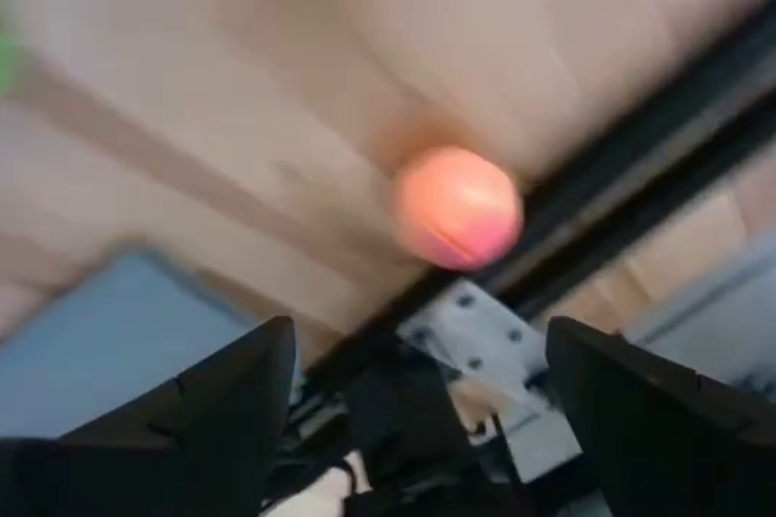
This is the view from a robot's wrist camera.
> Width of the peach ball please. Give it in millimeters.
57 millimetres
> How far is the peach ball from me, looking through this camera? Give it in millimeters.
185 millimetres
